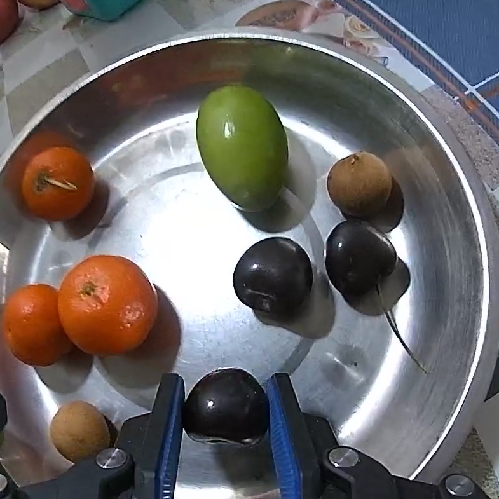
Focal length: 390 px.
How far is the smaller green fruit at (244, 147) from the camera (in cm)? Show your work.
Actual span ≈ 3.4 cm
Endpoints: (202, 162), (286, 134)
Span in pixels = √((286 - 202)² + (162 - 134)²) = 89 px
Distance from the camera = focal length · actual span / span in pixels = 390 · 3.4 / 89 = 14.9 cm
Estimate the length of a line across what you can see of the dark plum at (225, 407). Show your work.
Actual span ≈ 2.3 cm
Endpoints: (223, 441), (229, 367)
Span in pixels = √((229 - 223)² + (441 - 367)²) = 74 px
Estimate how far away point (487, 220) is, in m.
0.11
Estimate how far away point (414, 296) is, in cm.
13.5
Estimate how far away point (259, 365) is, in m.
0.15
